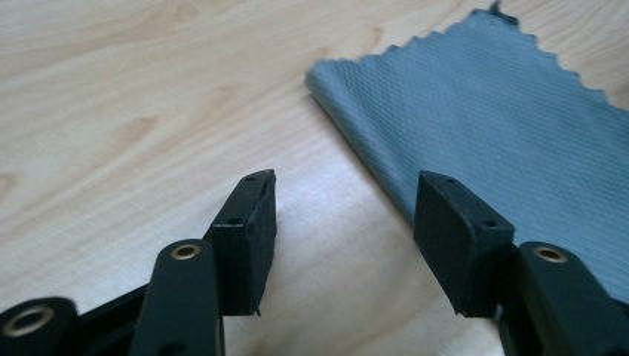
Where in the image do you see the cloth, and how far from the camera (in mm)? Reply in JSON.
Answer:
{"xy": [503, 111], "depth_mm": 141}

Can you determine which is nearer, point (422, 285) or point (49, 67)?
point (422, 285)

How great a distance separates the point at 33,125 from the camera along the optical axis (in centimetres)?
12.3

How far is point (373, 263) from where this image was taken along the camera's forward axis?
10.5 centimetres

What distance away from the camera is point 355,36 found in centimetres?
16.0

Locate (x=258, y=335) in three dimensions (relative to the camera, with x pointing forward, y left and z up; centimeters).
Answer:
(9.2, 1.6, -4.6)

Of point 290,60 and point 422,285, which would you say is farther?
point 290,60

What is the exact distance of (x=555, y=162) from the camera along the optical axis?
0.421ft

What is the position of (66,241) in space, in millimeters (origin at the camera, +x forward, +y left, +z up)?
(102, 79, -20)

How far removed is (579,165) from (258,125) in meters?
0.130

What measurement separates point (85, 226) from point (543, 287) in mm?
125

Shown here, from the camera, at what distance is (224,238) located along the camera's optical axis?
68 millimetres

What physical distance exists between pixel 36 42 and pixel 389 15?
170 millimetres

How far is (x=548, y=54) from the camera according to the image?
0.162 meters

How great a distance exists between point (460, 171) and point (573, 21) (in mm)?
133

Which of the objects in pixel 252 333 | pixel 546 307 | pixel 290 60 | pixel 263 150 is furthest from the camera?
pixel 290 60

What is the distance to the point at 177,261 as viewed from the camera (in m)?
0.062

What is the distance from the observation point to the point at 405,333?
0.095m
